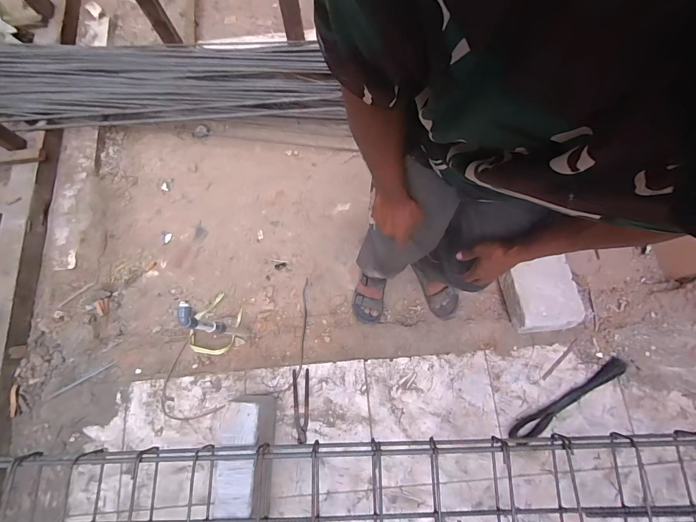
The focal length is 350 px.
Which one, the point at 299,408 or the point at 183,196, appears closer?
the point at 299,408

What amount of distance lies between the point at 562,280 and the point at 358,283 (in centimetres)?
65.2

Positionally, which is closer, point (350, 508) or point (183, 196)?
point (350, 508)

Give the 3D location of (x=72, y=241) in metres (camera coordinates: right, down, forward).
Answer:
(-1.021, -0.074, 1.290)

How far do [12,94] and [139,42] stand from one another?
530 millimetres

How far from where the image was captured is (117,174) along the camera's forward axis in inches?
54.83

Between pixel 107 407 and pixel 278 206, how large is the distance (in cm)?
87.9

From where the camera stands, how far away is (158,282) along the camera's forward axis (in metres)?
1.317

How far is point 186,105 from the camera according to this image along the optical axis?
4.456 ft

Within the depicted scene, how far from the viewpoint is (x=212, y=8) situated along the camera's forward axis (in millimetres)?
1591

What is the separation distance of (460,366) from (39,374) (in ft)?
4.490

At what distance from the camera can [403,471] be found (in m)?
1.039

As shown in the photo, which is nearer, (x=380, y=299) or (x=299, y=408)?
(x=299, y=408)

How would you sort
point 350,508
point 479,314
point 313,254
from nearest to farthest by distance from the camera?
1. point 350,508
2. point 479,314
3. point 313,254

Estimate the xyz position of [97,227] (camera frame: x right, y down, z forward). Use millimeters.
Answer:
(-936, -125, 1300)

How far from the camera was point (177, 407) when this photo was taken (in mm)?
1122

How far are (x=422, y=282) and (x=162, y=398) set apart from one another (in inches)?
37.22

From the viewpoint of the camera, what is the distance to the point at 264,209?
1.341 m

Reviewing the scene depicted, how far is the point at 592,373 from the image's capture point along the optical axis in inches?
42.23

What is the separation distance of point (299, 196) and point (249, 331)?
539mm

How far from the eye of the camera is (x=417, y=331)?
116.0 cm

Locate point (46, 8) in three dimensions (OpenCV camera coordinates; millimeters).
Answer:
(-1226, -1029, 1417)

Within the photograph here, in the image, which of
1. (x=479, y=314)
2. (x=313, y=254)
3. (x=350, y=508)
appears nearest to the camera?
(x=350, y=508)
